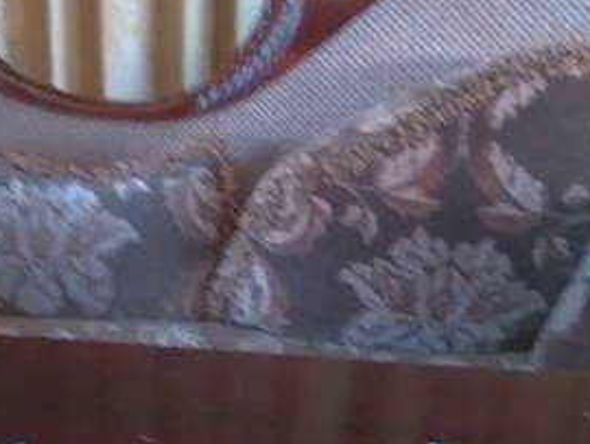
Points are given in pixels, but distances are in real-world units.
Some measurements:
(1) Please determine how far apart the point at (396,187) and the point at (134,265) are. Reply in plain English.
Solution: Approximately 45 cm.
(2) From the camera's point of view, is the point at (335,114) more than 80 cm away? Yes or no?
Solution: Yes
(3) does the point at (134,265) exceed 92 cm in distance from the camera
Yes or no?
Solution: Yes
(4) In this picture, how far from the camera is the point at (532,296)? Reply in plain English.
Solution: Its depth is about 137 cm.
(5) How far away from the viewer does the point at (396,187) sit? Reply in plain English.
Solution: Maybe 138 cm.
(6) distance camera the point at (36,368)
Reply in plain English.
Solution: Looks like 45 cm.
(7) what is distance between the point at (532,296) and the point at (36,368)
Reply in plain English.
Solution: Around 104 cm.
